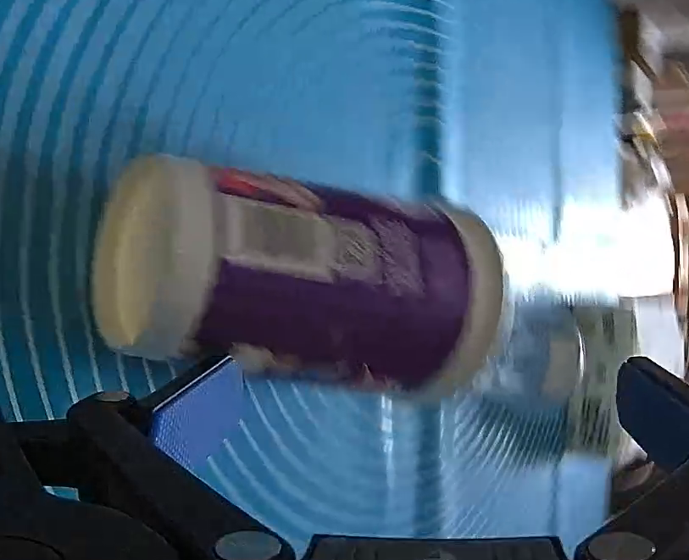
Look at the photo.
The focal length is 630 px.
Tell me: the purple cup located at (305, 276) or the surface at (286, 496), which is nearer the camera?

The purple cup located at (305, 276) is closer to the camera.

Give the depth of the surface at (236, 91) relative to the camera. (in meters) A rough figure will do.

It's about 0.21 meters away.

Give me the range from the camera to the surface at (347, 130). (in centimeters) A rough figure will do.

It's 26 centimeters away.

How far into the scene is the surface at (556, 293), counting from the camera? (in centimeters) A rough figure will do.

I'd say 44 centimeters.

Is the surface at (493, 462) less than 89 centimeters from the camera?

yes

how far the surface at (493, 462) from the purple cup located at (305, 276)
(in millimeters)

I get 256 millimeters.

